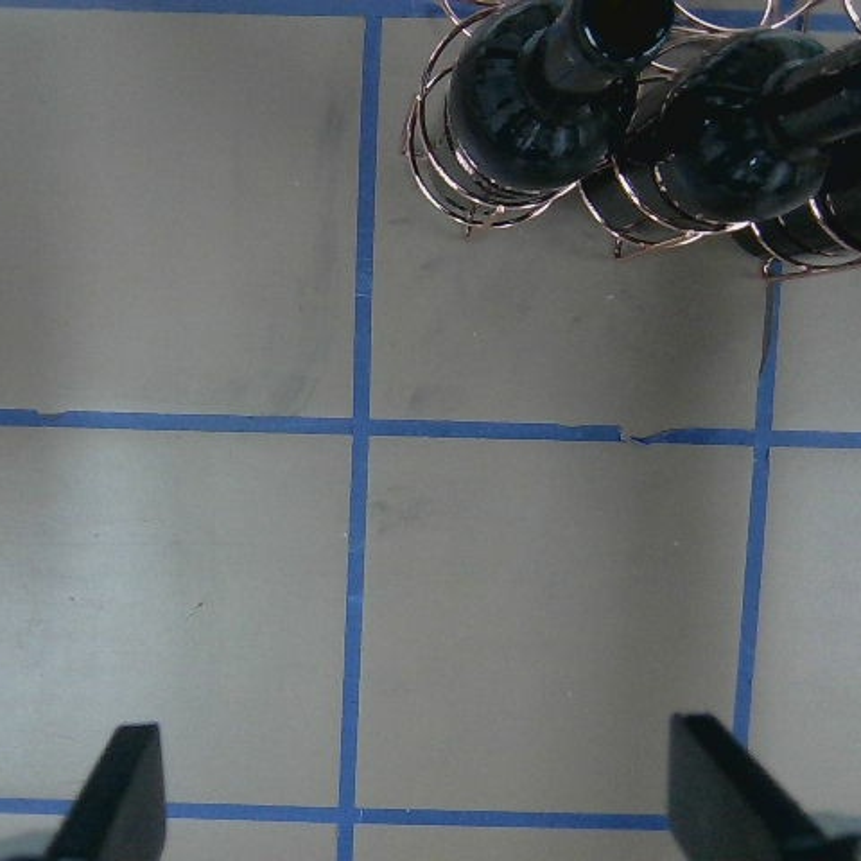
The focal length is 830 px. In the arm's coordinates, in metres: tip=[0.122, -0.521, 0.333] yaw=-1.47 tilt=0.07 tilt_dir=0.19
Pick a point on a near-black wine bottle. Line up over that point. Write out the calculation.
Near-black wine bottle: pixel (542, 90)
Where the gripper would land: (374, 515)
Offset right in the image ≈ 0.055 m
Offset up in the image ≈ 0.170 m
Image right, in the arm's axes = (cos(yaw), sin(yaw)) = (cos(-1.47), sin(-1.47)) = (0.101, -0.995)
Image up, in the arm's axes = (-sin(yaw), cos(yaw)) = (0.995, 0.101)
Move = offset right · image right + offset up · image up = 0.055 · (0.101, -0.995) + 0.170 · (0.995, 0.101) = (0.175, -0.038) m
Goal = tip + move = (0.122, -0.521) + (0.175, -0.038) = (0.297, -0.559) m
Length of the move = √(0.175² + (-0.038)²) = 0.179 m
Lined up before moving (within 0.02 m)? 0.179 ≥ 0.02, so no
